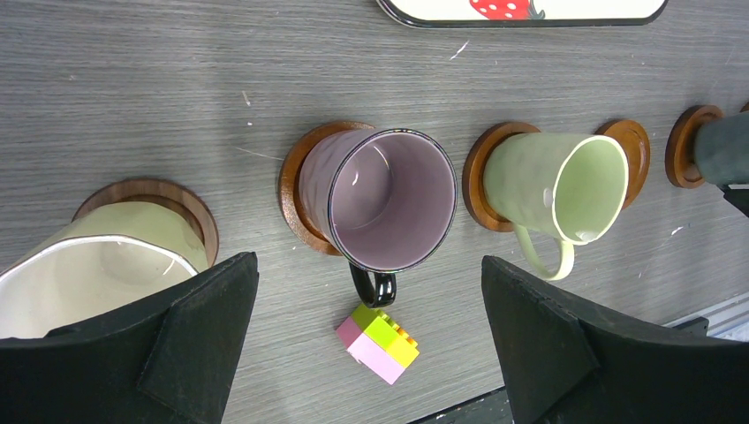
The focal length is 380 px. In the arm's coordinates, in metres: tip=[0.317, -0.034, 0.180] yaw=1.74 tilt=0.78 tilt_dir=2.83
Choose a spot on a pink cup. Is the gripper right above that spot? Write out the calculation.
Pink cup: at (378, 185)
Spot straight below the gripper: (284, 201)
Gap right in the picture ≈ 0.075 m
Gap up in the picture ≈ 0.008 m
Picture right, in the arm's axes = (cos(yaw), sin(yaw)) = (cos(1.74), sin(1.74)) = (-0.168, 0.986)
Picture up, in the arm's axes = (-sin(yaw), cos(yaw)) = (-0.986, -0.168)
Move = gap right * picture right + gap up * picture up = 0.075 * (-0.168, 0.986) + 0.008 * (-0.986, -0.168) = (-0.020, 0.073) m
Goal = tip + move = (0.317, -0.034) + (-0.020, 0.073) = (0.297, 0.039) m
Distance to move = sqrt((-0.020)^2 + 0.073^2) = 0.076 m
Lined up (within 0.02 m)? 0.076 >= 0.02, so no
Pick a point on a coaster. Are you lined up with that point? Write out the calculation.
Coaster: at (492, 221)
Spot straight below the gripper: (284, 201)
Gap right in the picture ≈ 0.202 m
Gap up in the picture ≈ -0.034 m
Picture right, in the arm's axes = (cos(yaw), sin(yaw)) = (cos(1.74), sin(1.74)) = (-0.168, 0.986)
Picture up, in the arm's axes = (-sin(yaw), cos(yaw)) = (-0.986, -0.168)
Move = gap right * picture right + gap up * picture up = 0.202 * (-0.168, 0.986) + (-0.034) * (-0.986, -0.168) = (0.000, 0.205) m
Goal = tip + move = (0.317, -0.034) + (0.000, 0.205) = (0.317, 0.171) m
Distance to move = sqrt(0.000^2 + 0.205^2) = 0.205 m
Lined up (within 0.02 m)? 0.205 >= 0.02, so no
